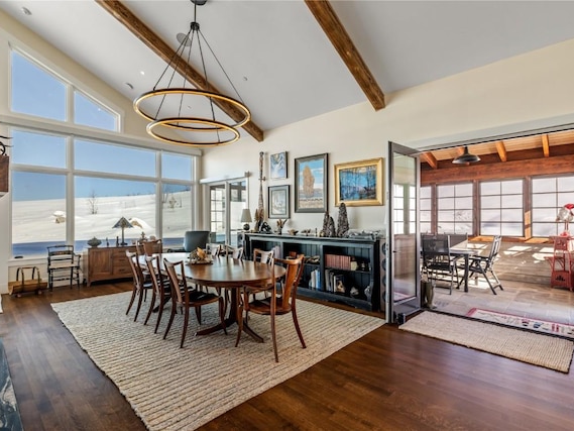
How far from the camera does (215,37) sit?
184 inches

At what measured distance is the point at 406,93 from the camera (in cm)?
467

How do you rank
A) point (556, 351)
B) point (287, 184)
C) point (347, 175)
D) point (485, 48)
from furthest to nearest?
point (287, 184) → point (347, 175) → point (485, 48) → point (556, 351)

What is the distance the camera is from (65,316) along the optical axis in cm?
407

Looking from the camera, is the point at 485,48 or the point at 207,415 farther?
the point at 485,48

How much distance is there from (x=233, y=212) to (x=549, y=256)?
6614mm

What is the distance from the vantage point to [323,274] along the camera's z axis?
5060 mm

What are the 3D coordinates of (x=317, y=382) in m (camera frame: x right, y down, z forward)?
(0.24, 1.36, 2.56)

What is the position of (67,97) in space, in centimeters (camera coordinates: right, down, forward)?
(-445, -238, 612)

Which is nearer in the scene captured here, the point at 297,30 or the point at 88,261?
the point at 297,30

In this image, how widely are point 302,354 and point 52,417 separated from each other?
1.99 meters

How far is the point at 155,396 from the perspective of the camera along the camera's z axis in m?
2.30

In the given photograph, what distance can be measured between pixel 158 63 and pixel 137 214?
3.44 meters

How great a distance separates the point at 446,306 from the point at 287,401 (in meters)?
3.38

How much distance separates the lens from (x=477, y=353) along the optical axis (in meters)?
3.14

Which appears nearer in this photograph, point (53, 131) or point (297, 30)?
point (297, 30)

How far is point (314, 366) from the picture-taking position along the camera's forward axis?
9.21 feet

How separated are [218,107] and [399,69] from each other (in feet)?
11.2

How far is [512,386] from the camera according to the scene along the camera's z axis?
8.38ft

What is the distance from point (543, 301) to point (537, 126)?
9.53 ft

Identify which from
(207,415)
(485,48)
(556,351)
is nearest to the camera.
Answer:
(207,415)

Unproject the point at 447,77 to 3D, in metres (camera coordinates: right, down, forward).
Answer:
(2.14, -1.85, 4.26)

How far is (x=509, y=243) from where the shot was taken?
273 inches
